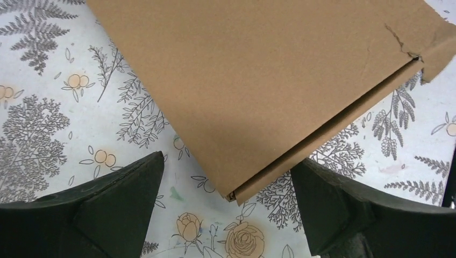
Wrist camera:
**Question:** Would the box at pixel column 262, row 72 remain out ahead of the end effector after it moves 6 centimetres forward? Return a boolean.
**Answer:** False

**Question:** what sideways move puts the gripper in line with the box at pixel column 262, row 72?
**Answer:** Right by 2.1 centimetres

